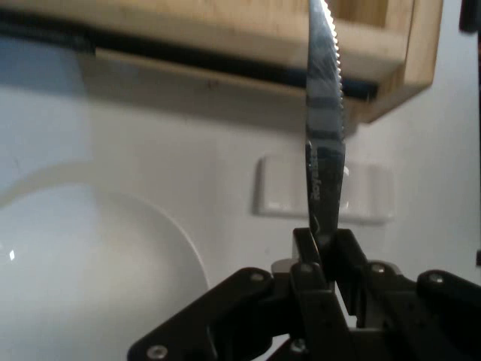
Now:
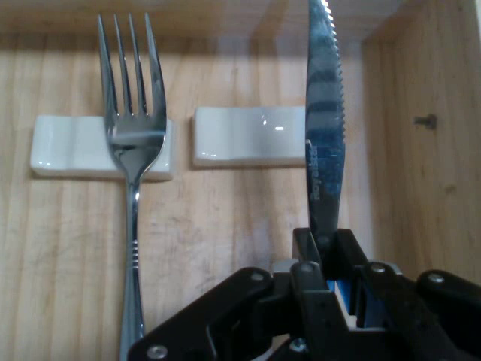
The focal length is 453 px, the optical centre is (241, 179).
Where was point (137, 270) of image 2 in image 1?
out of view
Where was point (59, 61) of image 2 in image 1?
out of view
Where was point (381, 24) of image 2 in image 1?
out of view
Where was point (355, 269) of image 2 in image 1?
on the gripper
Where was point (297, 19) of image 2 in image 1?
out of view
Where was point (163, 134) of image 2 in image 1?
out of view
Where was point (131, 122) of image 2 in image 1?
out of view
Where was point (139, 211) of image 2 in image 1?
out of view
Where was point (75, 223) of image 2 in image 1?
out of view
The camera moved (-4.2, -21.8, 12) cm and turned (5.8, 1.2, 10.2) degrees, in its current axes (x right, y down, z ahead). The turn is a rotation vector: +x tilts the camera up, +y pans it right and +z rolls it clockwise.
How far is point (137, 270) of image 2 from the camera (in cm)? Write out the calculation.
Match in image 1: out of view, so can't triangulate
Depth ≈ 24.3 cm
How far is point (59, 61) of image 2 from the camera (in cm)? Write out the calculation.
Match in image 1: out of view, so can't triangulate
Depth ≈ 27.3 cm
